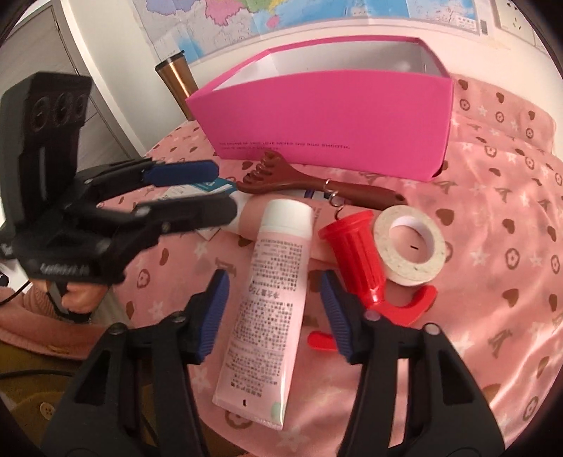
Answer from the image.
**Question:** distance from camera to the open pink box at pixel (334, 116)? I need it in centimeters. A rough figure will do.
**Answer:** 17 centimeters

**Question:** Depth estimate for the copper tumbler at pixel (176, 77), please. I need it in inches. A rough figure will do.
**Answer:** 16 inches

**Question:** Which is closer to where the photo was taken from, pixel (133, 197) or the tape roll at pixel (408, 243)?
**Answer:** the tape roll at pixel (408, 243)

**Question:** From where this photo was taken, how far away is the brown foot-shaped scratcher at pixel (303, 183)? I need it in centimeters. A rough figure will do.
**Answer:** 18 centimeters

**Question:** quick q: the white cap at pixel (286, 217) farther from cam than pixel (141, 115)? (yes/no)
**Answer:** no

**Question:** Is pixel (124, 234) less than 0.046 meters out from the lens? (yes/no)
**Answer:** no

